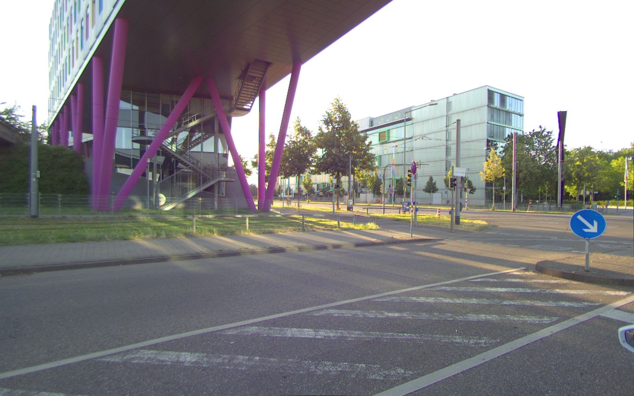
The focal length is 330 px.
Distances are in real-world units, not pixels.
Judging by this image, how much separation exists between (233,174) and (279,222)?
54.2ft

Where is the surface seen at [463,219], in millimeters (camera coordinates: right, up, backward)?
(9783, -1275, -22130)

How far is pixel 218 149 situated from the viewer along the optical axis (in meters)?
36.2

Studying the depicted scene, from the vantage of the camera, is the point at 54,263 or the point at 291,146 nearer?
the point at 54,263

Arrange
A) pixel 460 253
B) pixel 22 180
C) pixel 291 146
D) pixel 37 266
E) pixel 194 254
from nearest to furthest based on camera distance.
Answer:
1. pixel 37 266
2. pixel 194 254
3. pixel 460 253
4. pixel 22 180
5. pixel 291 146

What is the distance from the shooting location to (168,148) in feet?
101

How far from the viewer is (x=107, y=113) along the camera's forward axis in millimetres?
22028

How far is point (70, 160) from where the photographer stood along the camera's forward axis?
102 feet

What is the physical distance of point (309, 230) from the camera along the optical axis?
14252 millimetres

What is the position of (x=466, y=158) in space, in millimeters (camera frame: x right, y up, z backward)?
(34954, 9534, -77335)

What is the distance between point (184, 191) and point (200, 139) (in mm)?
13718

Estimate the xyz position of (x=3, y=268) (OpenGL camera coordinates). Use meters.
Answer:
(-6.53, -1.34, -6.71)

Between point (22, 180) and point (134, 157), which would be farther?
point (134, 157)

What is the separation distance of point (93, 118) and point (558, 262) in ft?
99.5

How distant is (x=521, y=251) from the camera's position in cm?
990

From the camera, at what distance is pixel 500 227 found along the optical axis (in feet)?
61.0

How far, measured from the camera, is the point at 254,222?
18777mm

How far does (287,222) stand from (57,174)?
23922mm

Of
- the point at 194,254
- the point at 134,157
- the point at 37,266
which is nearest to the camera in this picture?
the point at 37,266

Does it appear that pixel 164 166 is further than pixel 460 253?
Yes

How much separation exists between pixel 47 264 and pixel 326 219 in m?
15.5

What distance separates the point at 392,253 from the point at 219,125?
25772 millimetres

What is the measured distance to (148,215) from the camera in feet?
69.5
